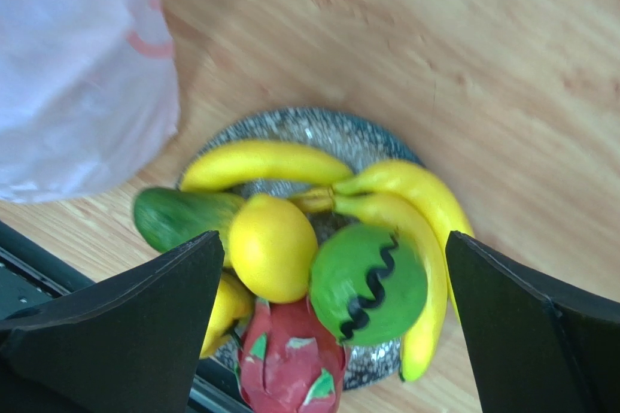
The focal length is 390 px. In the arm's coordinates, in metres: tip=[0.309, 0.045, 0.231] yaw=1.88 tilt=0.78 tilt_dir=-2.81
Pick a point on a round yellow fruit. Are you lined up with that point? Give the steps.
Round yellow fruit: pixel (272, 246)
Where the gripper would land if it went straight down: (339, 197)
Offset right in the picture ≈ -0.047 m
Offset up in the picture ≈ -0.030 m
Picture right, in the arm's axes = (cos(yaw), sin(yaw)) = (cos(1.88), sin(1.88)) = (-0.304, 0.953)
Picture up, in the arm's axes = (-sin(yaw), cos(yaw)) = (-0.953, -0.304)
Move = offset right * picture right + offset up * picture up = -0.047 * (-0.304, 0.953) + (-0.030) * (-0.953, -0.304) = (0.043, -0.036) m
Target = tip + move = (0.309, 0.045) + (0.043, -0.036) = (0.352, 0.009) m
Length of the move = sqrt(0.043^2 + (-0.036)^2) = 0.056 m
Lined up (within 0.02 m)? 0.056 >= 0.02, so no
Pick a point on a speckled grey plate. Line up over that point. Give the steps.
Speckled grey plate: pixel (316, 124)
Where the gripper would land if it went straight down: (339, 197)
Offset right in the picture ≈ -0.022 m
Offset up in the picture ≈ 0.063 m
Picture right, in the arm's axes = (cos(yaw), sin(yaw)) = (cos(1.88), sin(1.88)) = (-0.304, 0.953)
Picture up, in the arm's axes = (-sin(yaw), cos(yaw)) = (-0.953, -0.304)
Move = offset right * picture right + offset up * picture up = -0.022 * (-0.304, 0.953) + 0.063 * (-0.953, -0.304) = (-0.053, -0.040) m
Target = tip + move = (0.309, 0.045) + (-0.053, -0.040) = (0.256, 0.005) m
Length of the move = sqrt((-0.053)^2 + (-0.040)^2) = 0.066 m
Already lined up (within 0.02 m)? 0.066 >= 0.02, so no
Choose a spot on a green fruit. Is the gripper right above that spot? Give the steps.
Green fruit: pixel (361, 287)
Where the gripper would land if it went straight down: (339, 197)
Offset right in the picture ≈ 0.014 m
Offset up in the picture ≈ -0.044 m
Picture right, in the arm's axes = (cos(yaw), sin(yaw)) = (cos(1.88), sin(1.88)) = (-0.304, 0.953)
Picture up, in the arm's axes = (-sin(yaw), cos(yaw)) = (-0.953, -0.304)
Move = offset right * picture right + offset up * picture up = 0.014 * (-0.304, 0.953) + (-0.044) * (-0.953, -0.304) = (0.038, 0.027) m
Target = tip + move = (0.309, 0.045) + (0.038, 0.027) = (0.347, 0.072) m
Length of the move = sqrt(0.038^2 + 0.027^2) = 0.047 m
Lined up (within 0.02 m)? 0.047 >= 0.02, so no
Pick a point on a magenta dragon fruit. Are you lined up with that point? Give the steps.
Magenta dragon fruit: pixel (285, 359)
Where the gripper would land if it went straight down: (339, 197)
Offset right in the picture ≈ -0.041 m
Offset up in the picture ≈ -0.119 m
Picture right, in the arm's axes = (cos(yaw), sin(yaw)) = (cos(1.88), sin(1.88)) = (-0.304, 0.953)
Picture up, in the arm's axes = (-sin(yaw), cos(yaw)) = (-0.953, -0.304)
Move = offset right * picture right + offset up * picture up = -0.041 * (-0.304, 0.953) + (-0.119) * (-0.953, -0.304) = (0.126, -0.003) m
Target = tip + move = (0.309, 0.045) + (0.126, -0.003) = (0.435, 0.042) m
Length of the move = sqrt(0.126^2 + (-0.003)^2) = 0.126 m
Lined up (within 0.02 m)? 0.126 >= 0.02, so no
